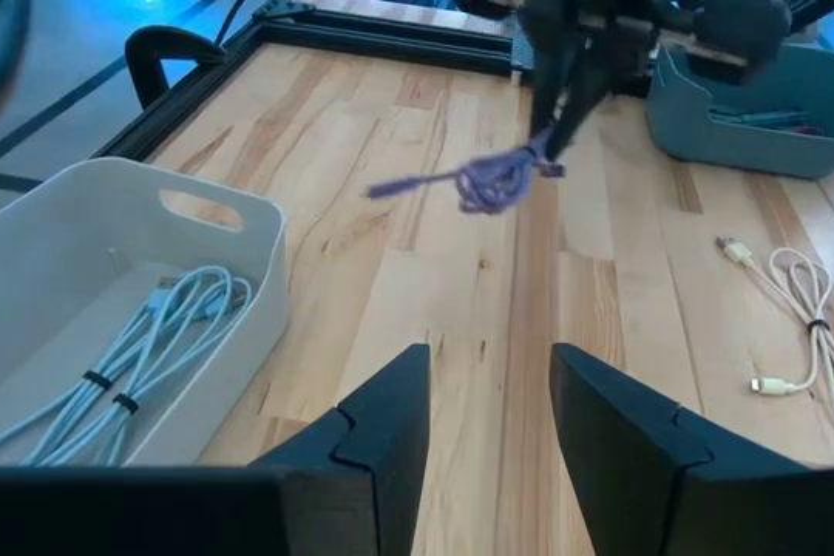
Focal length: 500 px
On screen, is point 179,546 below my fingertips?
Yep.

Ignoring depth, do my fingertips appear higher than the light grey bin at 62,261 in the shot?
Nope.

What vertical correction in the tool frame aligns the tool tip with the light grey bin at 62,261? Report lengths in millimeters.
It's 34 mm down in the gripper's frame.

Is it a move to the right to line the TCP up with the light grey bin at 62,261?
nope

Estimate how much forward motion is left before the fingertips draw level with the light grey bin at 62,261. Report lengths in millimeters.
Roughly 185 mm ahead of the tips.

